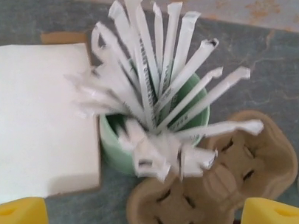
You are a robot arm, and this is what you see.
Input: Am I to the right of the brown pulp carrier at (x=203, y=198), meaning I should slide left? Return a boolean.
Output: false
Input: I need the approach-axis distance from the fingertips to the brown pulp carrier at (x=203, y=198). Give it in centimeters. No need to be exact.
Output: roughly 19 centimeters
